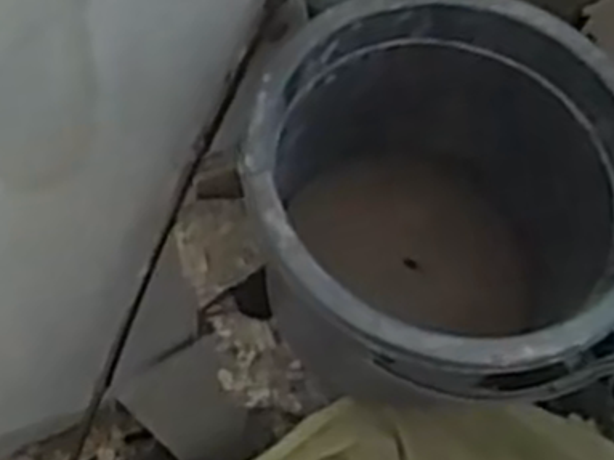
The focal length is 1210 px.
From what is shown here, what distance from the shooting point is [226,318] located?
1085 millimetres

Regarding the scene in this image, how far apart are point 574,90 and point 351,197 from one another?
0.816 ft

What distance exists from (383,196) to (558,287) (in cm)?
17.7

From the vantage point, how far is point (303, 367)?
1.061m

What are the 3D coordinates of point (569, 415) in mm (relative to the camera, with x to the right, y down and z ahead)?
(216, 153, 1033)

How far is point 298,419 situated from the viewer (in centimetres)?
106.3

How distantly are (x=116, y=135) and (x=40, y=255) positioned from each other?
198mm

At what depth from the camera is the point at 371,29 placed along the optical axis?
3.024 feet

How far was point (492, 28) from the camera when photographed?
3.080 ft

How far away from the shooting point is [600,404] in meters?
1.012

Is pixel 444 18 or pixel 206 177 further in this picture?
pixel 206 177

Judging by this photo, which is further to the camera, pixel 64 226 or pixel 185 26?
pixel 64 226

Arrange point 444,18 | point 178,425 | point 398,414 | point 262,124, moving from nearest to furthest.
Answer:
point 262,124 < point 444,18 < point 398,414 < point 178,425

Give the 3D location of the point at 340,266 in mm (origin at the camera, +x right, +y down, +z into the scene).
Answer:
(31, 34, 1126)

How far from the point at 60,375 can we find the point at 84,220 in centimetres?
30.2

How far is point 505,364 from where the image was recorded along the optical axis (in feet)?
2.655

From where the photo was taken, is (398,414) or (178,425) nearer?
(398,414)

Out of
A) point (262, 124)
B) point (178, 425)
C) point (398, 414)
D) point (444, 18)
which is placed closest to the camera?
point (262, 124)

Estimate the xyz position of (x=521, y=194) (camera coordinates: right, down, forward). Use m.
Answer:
(0.174, -0.029, 1.005)

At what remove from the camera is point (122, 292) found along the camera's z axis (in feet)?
4.304

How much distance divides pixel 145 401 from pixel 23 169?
66.0 centimetres

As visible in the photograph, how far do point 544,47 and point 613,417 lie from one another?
29.6cm

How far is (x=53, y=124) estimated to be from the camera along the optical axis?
934mm
